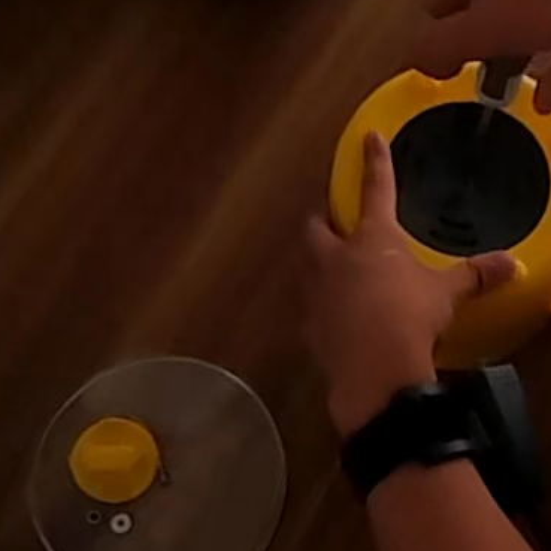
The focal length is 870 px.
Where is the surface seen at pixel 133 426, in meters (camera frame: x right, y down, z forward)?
(-0.091, 0.100, 0.578)

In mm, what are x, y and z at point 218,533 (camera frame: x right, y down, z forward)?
(-36, 165, 548)

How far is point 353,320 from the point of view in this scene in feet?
1.347

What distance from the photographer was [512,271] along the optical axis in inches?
18.71

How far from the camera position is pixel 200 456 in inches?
22.46

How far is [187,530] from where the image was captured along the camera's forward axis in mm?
553

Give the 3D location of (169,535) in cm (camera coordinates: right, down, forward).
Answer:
(-6.8, 16.7, 55.4)

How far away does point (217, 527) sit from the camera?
0.550 m

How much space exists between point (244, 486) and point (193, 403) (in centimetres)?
6.5

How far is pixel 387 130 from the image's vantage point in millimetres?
517

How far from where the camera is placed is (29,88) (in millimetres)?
713

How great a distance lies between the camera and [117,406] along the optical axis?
1.931 ft

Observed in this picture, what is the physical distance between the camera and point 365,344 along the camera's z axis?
39.6 cm
